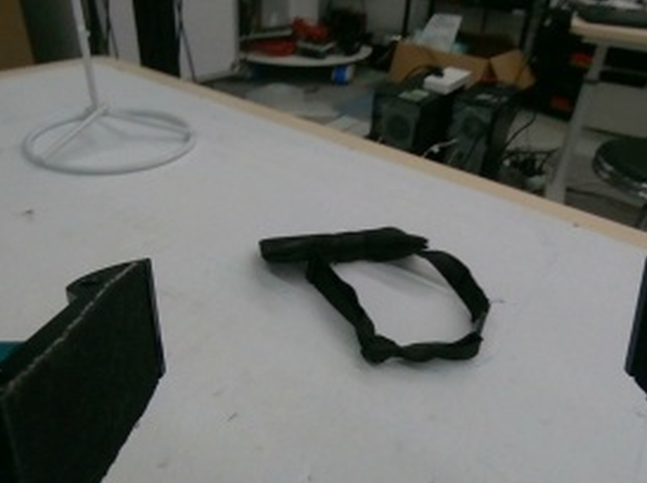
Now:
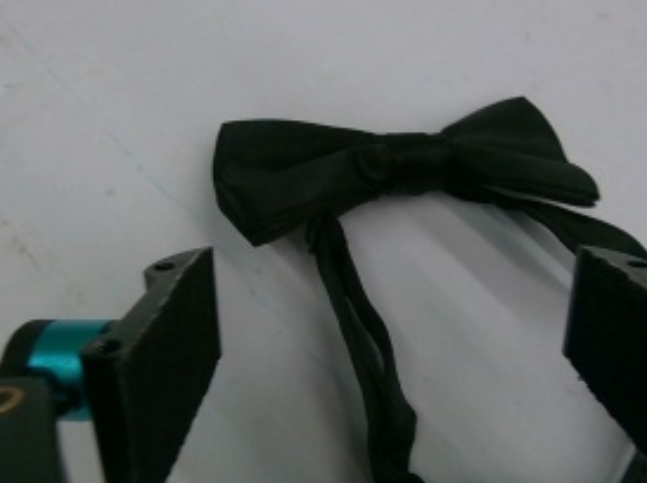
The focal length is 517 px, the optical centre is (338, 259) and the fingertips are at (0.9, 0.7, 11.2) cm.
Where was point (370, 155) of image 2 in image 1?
[329, 237]
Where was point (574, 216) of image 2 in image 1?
[429, 253]
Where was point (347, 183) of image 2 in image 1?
[322, 245]
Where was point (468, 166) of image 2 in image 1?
[374, 240]
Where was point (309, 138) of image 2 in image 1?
[300, 237]
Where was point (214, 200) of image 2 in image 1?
[258, 270]
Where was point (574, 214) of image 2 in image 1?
[427, 252]
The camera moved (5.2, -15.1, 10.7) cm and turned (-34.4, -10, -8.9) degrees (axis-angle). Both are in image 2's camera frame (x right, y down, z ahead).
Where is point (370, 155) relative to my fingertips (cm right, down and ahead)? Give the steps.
Same point in image 1: (329, 237)
Lens distortion: small
With the camera's turn undone = (329, 237) rotated by (34.4, 10, 8.9) degrees = (466, -124)
Disparity in y = -124 - 155 = -279 px
Pixels from centre = -124 - 259 = -383 px
Depth = (focal length × move down - pixels from centre × move ahead) / disparity = (517 × (-15.1) - (-383) × 10.7) / (-279) = (-7806.7 - (-4098.1)) / (-279) = -3708.6 / (-279) = 13.3 cm
Right of the camera = (x - centre x) × depth / focal length = (370 - 338) × 13.3 / 517 = 0.8 cm
Down from the camera = (y - centre y) × depth / focal length = (155 - 259) × 13.3 / 517 = -2.7 cm
From the fingertips = (right, down, depth) - fingertips = (0.8, -2.7, 13.3) - (0.9, 0.7, 11.2) = (-0.1, -3.4, 2.1) cm
Would closing now pinch that exact spot? no
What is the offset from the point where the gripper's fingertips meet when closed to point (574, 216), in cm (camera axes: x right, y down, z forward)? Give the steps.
Same point in image 1: (429, 253)
Lens distortion: small
With the camera's turn undone = (429, 253) rotated by (34.4, 10, 8.9) degrees = (589, -85)
Disparity in y = -85 - 216 = -301 px
Pixels from centre = -85 - 259 = -344 px
Depth = (focal length × move down - pixels from centre × move ahead) / disparity = (517 × (-15.1) - (-344) × 10.7) / (-301) = (-7806.7 - (-3680.8)) / (-301) = -4125.9 / (-301) = 13.7 cm
Right of the camera = (x - centre x) × depth / focal length = (574 - 338) × 13.7 / 517 = 6.3 cm
Down from the camera = (y - centre y) × depth / focal length = (216 - 259) × 13.7 / 517 = -1.1 cm
From the fingertips = (right, down, depth) - fingertips = (6.3, -1.1, 13.7) - (0.9, 0.7, 11.2) = (5.4, -1.8, 2.5) cm
Would closing now pinch that exact spot? no
